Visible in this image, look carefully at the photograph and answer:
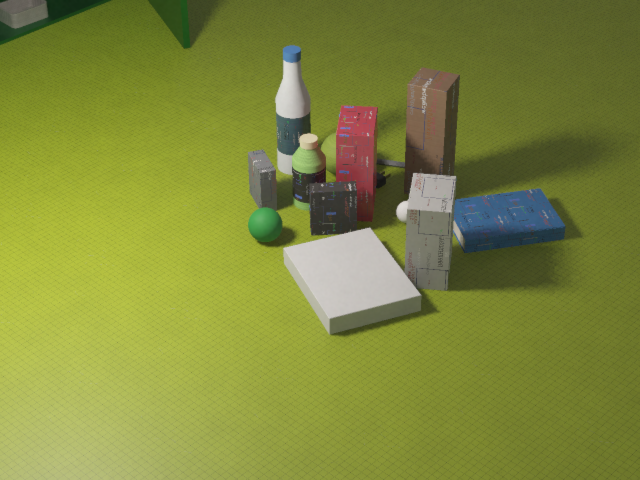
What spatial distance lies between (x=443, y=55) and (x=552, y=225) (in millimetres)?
665

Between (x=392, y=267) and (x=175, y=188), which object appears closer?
(x=392, y=267)

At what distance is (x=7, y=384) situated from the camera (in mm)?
1861

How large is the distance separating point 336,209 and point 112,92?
2.154 ft

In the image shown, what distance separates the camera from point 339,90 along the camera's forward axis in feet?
8.399

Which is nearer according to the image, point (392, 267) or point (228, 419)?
point (228, 419)

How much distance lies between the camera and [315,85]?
2.577 meters

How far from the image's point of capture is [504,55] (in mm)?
2675

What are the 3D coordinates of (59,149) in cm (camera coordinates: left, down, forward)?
(47.6, -16.5, 238.6)

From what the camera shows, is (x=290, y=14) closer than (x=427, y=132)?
No

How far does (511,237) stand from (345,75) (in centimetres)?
64.6

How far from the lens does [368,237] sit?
2097 millimetres

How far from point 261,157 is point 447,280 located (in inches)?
15.82

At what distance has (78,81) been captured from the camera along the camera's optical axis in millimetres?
2598

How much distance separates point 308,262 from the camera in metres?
2.043

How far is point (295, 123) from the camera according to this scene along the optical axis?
2249 mm

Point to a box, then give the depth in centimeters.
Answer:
(262, 180), 217.2 centimeters

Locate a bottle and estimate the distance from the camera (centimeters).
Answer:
(307, 169), 216.9 centimeters

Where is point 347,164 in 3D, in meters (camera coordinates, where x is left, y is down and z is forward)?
(-0.045, -0.123, 2.127)
